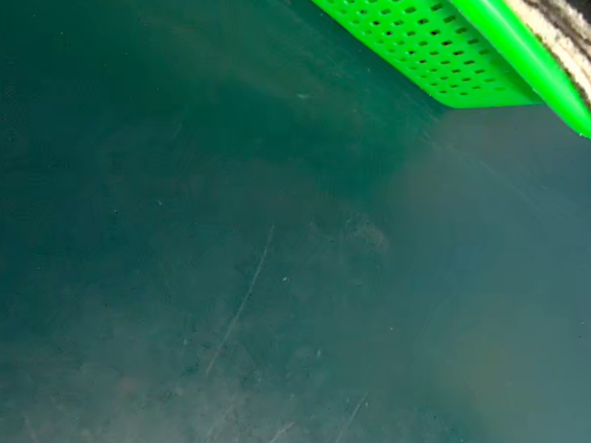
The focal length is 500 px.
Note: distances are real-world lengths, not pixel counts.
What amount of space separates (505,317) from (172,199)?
0.635ft

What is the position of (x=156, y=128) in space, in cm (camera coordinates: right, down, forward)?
(-4.6, -3.2, 19.4)

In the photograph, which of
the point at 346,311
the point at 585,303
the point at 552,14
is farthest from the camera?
the point at 585,303

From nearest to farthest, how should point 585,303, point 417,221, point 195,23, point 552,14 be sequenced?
point 552,14 → point 195,23 → point 417,221 → point 585,303

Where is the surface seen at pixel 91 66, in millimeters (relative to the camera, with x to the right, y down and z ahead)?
(-65, -49, 186)

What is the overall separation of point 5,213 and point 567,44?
0.630 ft

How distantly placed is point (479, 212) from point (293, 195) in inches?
4.61

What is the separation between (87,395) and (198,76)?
0.106 metres

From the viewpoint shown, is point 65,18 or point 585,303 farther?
point 585,303

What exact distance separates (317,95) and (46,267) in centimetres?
11.4

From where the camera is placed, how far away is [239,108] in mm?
209

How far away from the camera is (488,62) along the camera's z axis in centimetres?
19.0

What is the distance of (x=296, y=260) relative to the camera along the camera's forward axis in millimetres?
218

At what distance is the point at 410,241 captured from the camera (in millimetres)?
247

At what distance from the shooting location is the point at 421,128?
0.832 feet

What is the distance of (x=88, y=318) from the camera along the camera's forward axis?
0.603ft

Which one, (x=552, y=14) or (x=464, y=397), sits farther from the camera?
(x=464, y=397)

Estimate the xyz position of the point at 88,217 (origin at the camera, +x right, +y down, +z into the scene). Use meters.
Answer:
(-0.063, -0.002, 0.184)

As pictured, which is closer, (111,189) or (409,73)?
(111,189)

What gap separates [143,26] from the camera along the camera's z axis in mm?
193

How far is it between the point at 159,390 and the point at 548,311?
0.754ft

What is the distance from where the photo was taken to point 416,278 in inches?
9.75

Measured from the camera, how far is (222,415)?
202mm
